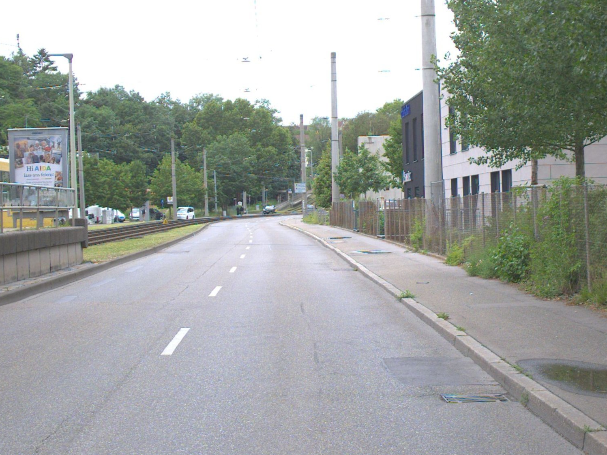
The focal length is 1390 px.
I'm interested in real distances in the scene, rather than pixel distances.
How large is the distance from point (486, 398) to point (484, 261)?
16.1 meters

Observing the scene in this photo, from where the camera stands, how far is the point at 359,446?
8.75m

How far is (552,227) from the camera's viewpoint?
21.8m

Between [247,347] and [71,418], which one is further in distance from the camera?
[247,347]

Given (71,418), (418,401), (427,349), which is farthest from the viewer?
(427,349)

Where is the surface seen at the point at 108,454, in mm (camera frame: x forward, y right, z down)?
(8515, -1192, 1382)

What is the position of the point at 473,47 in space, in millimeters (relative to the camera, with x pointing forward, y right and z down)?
(27448, 3356, -3545)

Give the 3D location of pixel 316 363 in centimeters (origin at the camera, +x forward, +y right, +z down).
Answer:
(1344, 12, 131)

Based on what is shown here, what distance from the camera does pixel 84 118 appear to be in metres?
33.5

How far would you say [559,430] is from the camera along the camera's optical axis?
30.9ft

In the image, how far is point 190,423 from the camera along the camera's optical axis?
9.80m

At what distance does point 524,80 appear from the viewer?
23041 mm

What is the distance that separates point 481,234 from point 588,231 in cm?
1145

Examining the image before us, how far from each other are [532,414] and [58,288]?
16.0 metres

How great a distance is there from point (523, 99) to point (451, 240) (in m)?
13.2

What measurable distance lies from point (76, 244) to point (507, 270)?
9737mm

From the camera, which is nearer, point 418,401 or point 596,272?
point 418,401

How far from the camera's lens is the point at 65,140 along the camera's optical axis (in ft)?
111

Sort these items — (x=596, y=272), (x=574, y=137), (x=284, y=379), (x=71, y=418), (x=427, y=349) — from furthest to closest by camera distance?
(x=574, y=137), (x=596, y=272), (x=427, y=349), (x=284, y=379), (x=71, y=418)

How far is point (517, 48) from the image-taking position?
23595 mm

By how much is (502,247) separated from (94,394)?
17205 millimetres

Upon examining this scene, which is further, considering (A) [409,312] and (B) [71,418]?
(A) [409,312]

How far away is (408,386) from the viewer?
1182 centimetres
